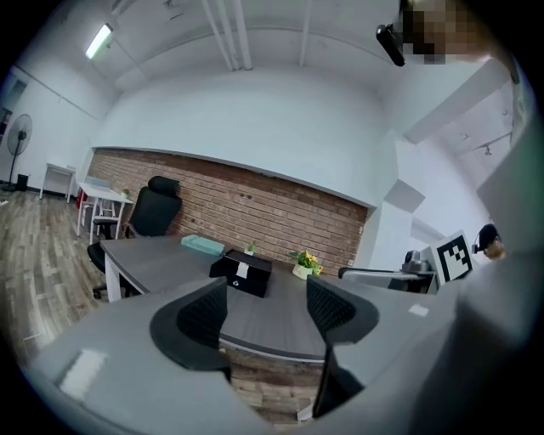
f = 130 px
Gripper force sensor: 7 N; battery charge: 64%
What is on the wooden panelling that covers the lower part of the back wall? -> The lower part of the back wall is covered in brick, not wooden panelling.
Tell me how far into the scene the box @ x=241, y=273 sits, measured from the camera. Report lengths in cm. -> I'd say 51.8 cm.
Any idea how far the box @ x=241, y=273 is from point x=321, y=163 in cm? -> It's about 96.1 cm.
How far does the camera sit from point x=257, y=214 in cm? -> 107.0 cm from the camera.
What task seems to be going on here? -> A gripper seems to be reaching toward the things on an office desk, perhaps to pick one up.
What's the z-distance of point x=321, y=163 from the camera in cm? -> 95.5 cm, roughly.
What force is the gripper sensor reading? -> 7 N
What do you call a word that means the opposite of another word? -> An antonym
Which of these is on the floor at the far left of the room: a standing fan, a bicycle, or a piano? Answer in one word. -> Fan
